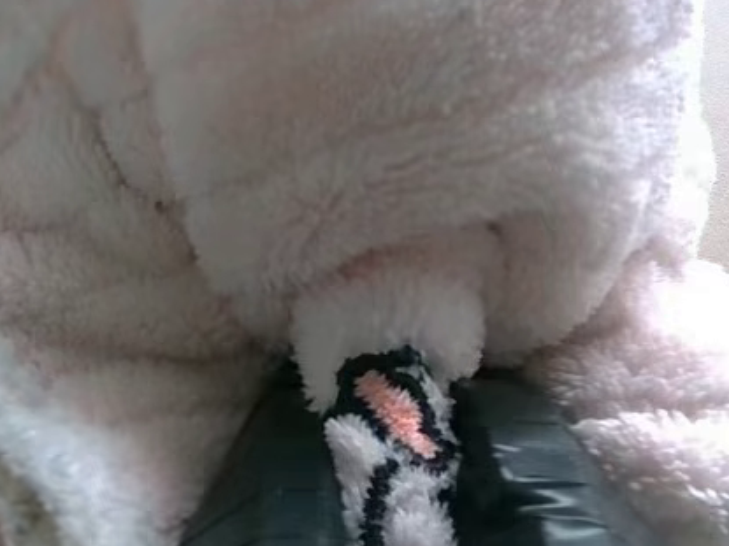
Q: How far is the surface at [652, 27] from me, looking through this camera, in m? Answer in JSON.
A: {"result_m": 0.066}
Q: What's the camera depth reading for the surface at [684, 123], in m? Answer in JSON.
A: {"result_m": 0.070}
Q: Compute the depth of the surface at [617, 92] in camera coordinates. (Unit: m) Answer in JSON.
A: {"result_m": 0.066}
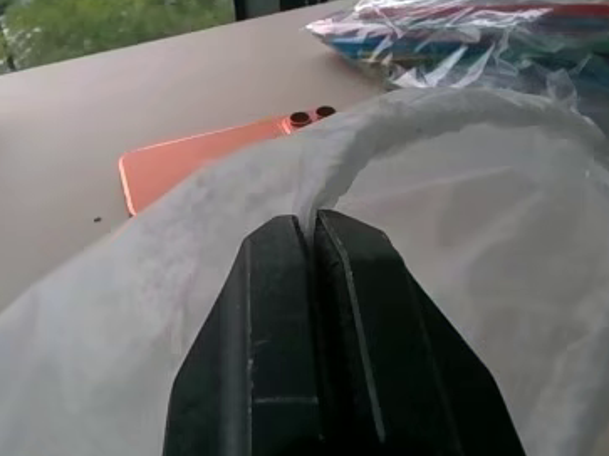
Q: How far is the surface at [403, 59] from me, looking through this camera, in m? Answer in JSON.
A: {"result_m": 0.484}
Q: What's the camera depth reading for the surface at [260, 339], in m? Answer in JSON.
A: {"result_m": 0.068}
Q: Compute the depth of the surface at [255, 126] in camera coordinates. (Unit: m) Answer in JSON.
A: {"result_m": 0.466}
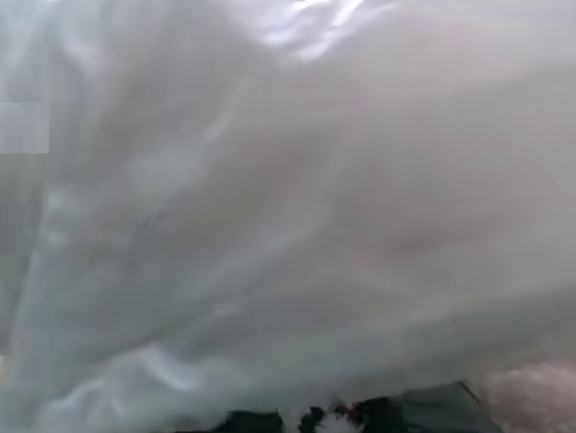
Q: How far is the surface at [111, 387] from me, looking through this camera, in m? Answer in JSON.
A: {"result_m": 0.068}
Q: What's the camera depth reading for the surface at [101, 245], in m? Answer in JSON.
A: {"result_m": 0.070}
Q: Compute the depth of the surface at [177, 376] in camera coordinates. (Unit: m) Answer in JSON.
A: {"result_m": 0.064}
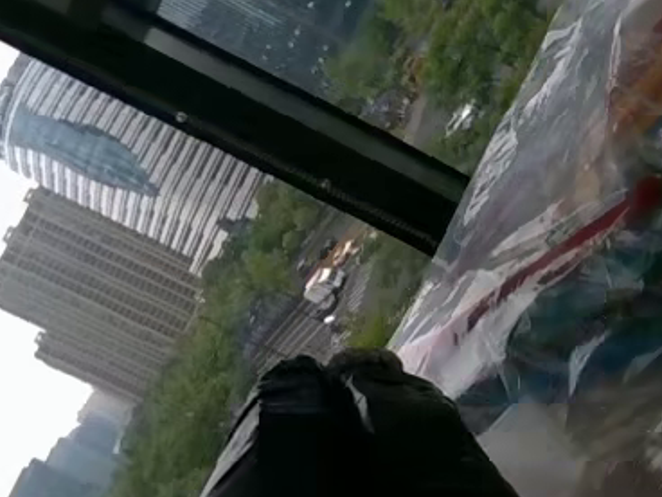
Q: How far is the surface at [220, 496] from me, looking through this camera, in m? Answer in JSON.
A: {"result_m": 0.065}
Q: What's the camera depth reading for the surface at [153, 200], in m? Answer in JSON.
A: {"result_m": 1.271}
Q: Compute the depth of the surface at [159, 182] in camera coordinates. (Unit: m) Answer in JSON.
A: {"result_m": 1.271}
